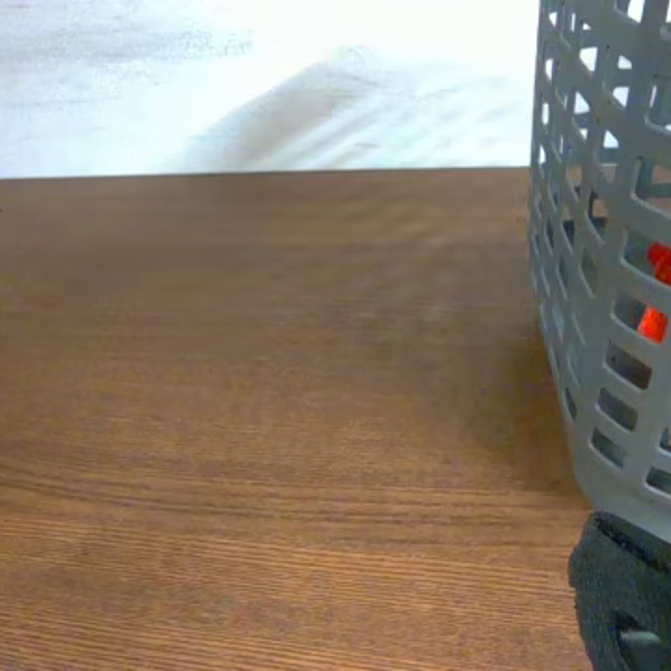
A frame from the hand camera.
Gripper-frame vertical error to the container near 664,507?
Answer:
down 0.099 m
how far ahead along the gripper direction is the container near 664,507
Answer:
0.120 m
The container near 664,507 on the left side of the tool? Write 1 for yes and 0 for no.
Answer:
0
